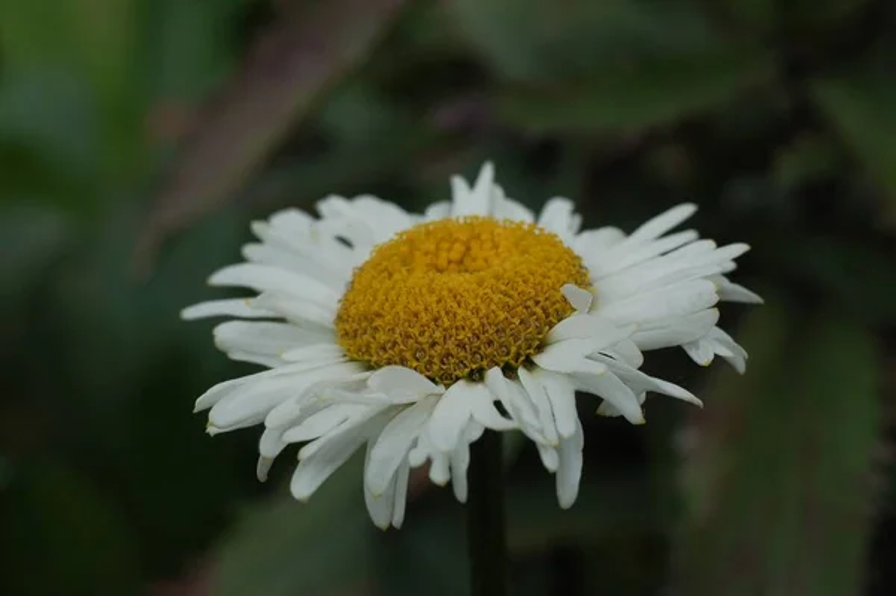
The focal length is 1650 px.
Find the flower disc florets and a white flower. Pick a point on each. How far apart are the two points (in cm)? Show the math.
Flower disc florets: at (459, 298), depth ≈ 17.4 cm
White flower: at (456, 330), depth ≈ 17.1 cm
Difference in the image plane ≈ 0.3 cm
Depth difference = 17.4 - 17.1 = 0.3 cm
Total distance = √(difference in the image plane² + depth difference²) = √(0.3² + 0.3²) = 0.4 cm
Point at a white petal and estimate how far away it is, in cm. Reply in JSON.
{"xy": [275, 283], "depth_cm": 19.1}
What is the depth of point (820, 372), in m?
0.244
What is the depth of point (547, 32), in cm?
27.7
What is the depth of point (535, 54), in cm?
27.6
